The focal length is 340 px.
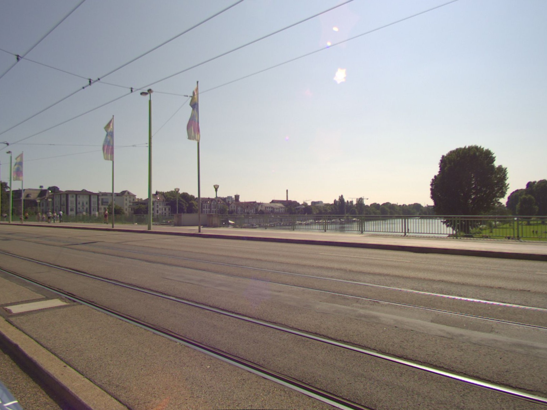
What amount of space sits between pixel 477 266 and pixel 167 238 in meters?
16.2

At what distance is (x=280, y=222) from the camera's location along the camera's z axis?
24174 millimetres

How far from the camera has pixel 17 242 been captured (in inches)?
622

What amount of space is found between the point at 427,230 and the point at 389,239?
9.33ft

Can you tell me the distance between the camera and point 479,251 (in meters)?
12.4

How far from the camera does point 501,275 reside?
817 cm

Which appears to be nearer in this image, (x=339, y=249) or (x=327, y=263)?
(x=327, y=263)

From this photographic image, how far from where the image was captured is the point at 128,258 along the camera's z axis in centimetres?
1042

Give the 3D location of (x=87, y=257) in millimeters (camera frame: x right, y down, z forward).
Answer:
(-5875, 1624, 10447)

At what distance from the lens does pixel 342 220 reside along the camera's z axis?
70.5ft

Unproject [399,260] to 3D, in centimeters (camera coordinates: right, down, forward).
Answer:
(382, 165, 1068)

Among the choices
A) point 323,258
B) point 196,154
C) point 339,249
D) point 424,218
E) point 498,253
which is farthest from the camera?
point 196,154

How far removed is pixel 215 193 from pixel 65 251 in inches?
648

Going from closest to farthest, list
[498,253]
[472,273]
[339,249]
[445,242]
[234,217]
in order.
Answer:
1. [472,273]
2. [498,253]
3. [339,249]
4. [445,242]
5. [234,217]

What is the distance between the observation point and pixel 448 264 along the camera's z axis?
9912mm

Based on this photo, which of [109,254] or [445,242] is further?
[445,242]

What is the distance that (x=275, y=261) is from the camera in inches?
407

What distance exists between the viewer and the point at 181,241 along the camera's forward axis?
18.7 m

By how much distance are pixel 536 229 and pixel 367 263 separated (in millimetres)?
10573

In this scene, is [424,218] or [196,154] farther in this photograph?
[196,154]

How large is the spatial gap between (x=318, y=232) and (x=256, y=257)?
38.5 feet

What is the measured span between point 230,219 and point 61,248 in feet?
49.1

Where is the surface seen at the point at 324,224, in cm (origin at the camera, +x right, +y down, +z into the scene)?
(320, 121, 2186)
